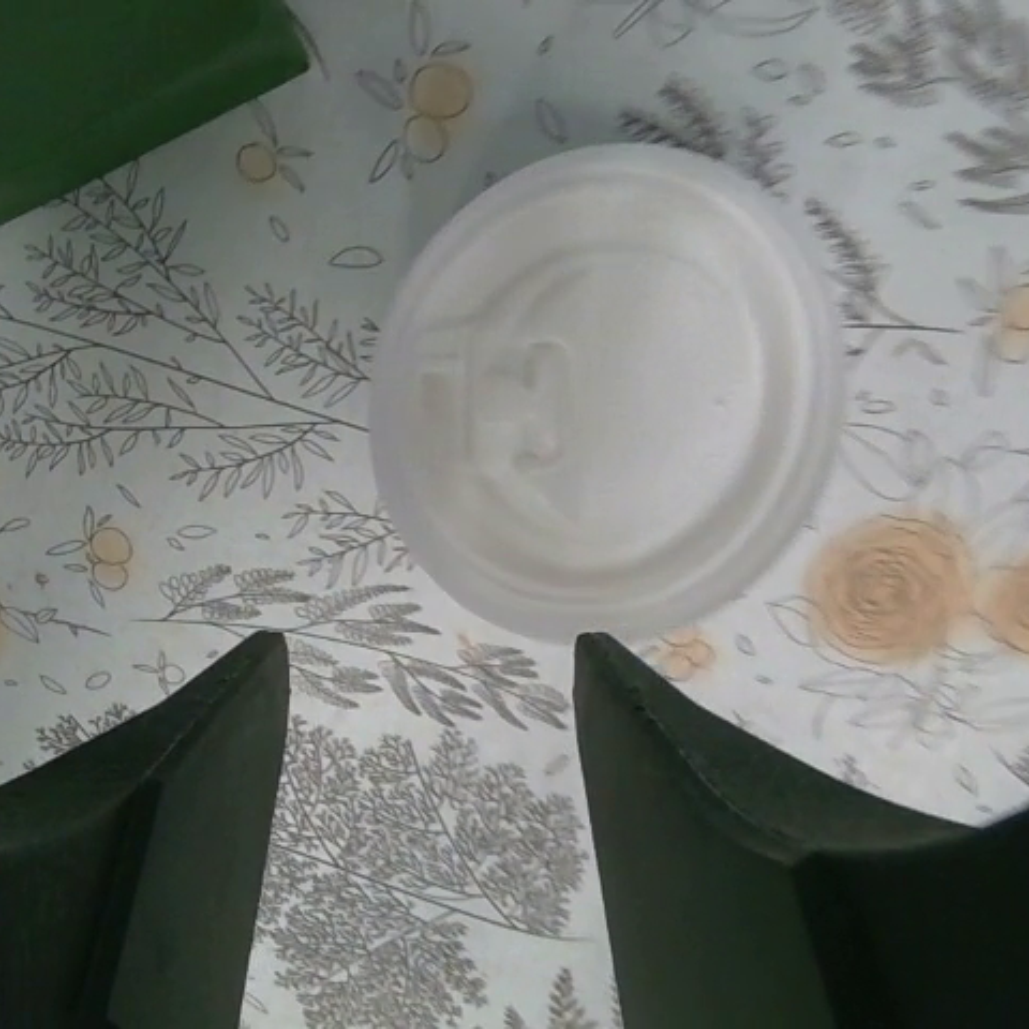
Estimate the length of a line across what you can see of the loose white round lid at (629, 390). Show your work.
True size ≈ 9.3 cm
Endpoints: (373, 398), (844, 384)
Apparent size = √((844 − 373)² + (398 − 384)²) = 471 px
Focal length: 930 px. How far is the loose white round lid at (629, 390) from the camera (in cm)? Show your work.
Distance from the camera = focal length × true size / apparent size = 930 × 9.3 / 471 = 18.4 cm
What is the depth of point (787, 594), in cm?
22.8
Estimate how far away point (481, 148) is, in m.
0.20
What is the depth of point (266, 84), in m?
0.19
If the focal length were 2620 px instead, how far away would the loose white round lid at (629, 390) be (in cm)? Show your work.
Distance from the camera = focal length × true size / apparent size = 2620 × 9.3 / 471 = 51.7 cm
